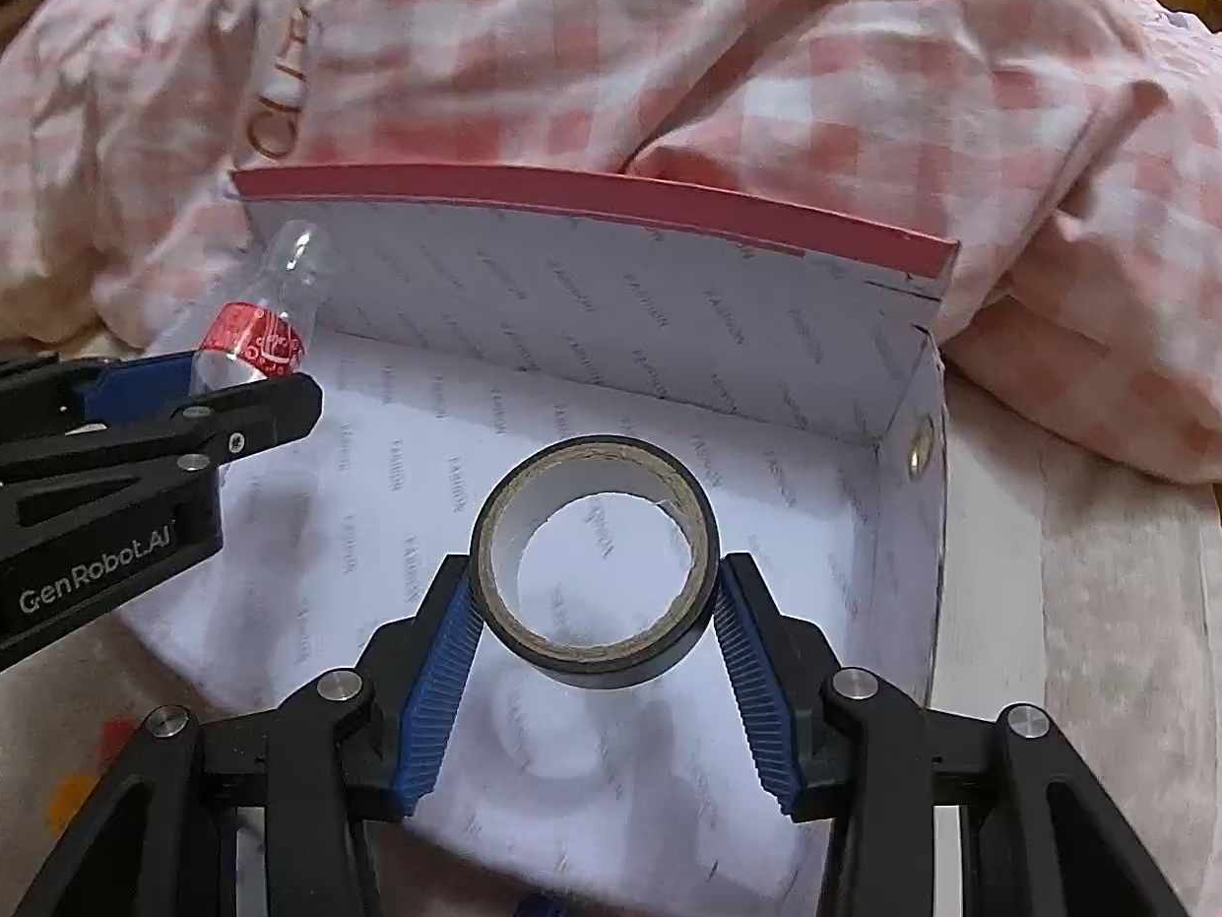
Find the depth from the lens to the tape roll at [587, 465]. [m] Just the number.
0.123
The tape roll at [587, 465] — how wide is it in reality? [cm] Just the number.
4.6
